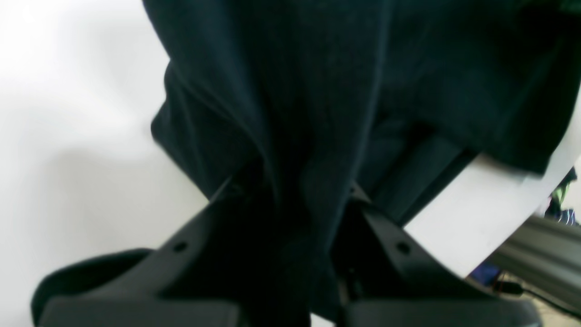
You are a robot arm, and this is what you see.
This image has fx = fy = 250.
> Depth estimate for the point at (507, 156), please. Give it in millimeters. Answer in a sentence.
Seen from the camera, the point at (507, 156) lies at a depth of 214 mm.
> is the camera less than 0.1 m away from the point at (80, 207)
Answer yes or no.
No.
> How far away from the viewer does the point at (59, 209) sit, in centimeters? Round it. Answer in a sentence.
The point at (59, 209) has a depth from the camera of 20 cm.
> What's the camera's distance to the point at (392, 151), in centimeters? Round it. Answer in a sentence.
The z-distance from the camera to the point at (392, 151) is 20 cm.
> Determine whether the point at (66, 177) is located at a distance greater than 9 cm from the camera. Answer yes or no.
Yes.
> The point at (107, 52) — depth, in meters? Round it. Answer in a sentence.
The point at (107, 52) appears at a camera distance of 0.18 m.
